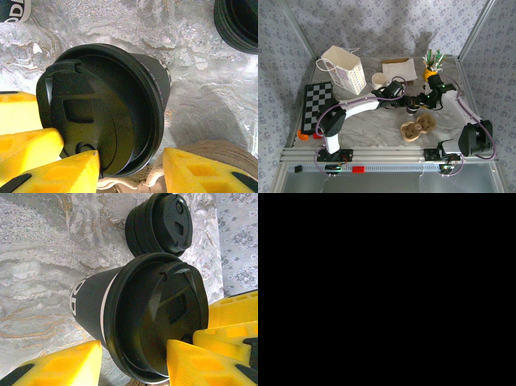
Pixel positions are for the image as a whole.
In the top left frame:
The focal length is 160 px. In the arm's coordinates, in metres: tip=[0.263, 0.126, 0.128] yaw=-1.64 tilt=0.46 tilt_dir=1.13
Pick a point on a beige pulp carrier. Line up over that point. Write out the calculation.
Beige pulp carrier: pixel (217, 151)
Going straight down, the gripper lands at: (131, 156)
Offset right in the picture ~ 0.052 m
Offset up in the picture ~ -0.022 m, ignoring height (the point only appears above the landing spot because of the viewpoint)
Picture right, in the arm's axes = (cos(yaw), sin(yaw)) = (cos(-1.64), sin(-1.64)) = (-0.069, -0.998)
Picture up, in the arm's axes = (-sin(yaw), cos(yaw)) = (0.998, -0.069)
Move = offset right * picture right + offset up * picture up = 0.052 * (-0.069, -0.998) + (-0.022) * (0.998, -0.069) = (-0.026, -0.050) m
New position = tip + move = (0.263, 0.126) + (-0.026, -0.050) = (0.237, 0.076) m
Distance to move = sqrt((-0.026)**2 + (-0.050)**2) = 0.056 m
Lined up to begin with (within 0.02 m)? 0.056 >= 0.02, so no
